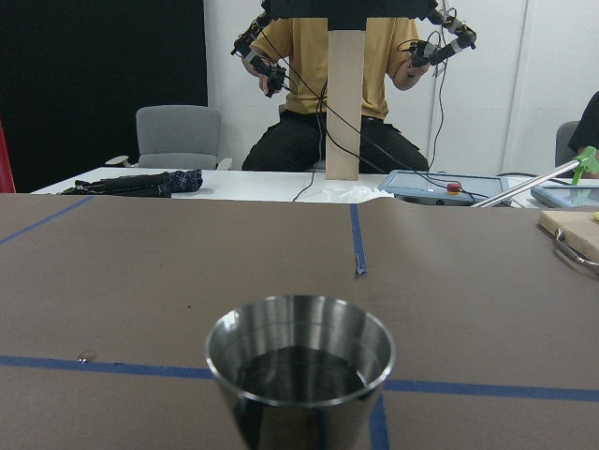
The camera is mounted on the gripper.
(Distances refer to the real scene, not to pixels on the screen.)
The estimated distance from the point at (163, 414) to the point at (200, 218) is 354 mm.
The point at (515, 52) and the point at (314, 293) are 2416 mm apart.
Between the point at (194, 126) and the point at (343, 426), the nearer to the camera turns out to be the point at (343, 426).
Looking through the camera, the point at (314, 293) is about 383 mm away.
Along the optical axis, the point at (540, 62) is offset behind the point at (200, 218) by 1719 mm.
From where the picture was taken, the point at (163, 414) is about 246 mm away.
